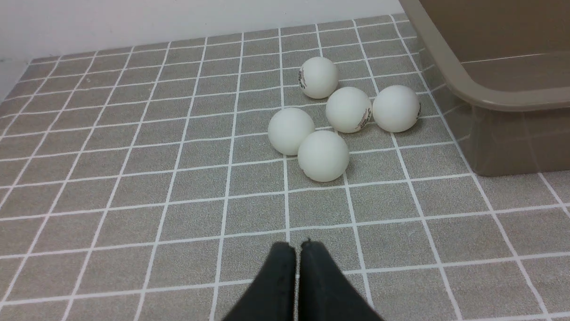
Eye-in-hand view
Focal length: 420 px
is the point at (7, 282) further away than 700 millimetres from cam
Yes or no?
no
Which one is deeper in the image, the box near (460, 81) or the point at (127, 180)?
That would be the point at (127, 180).
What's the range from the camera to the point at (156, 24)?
The camera is 54.3 centimetres from the point at (156, 24).
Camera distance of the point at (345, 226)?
It's roughly 29.8 centimetres from the lens.
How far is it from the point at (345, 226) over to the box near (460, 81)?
They're about 12.1 centimetres apart.
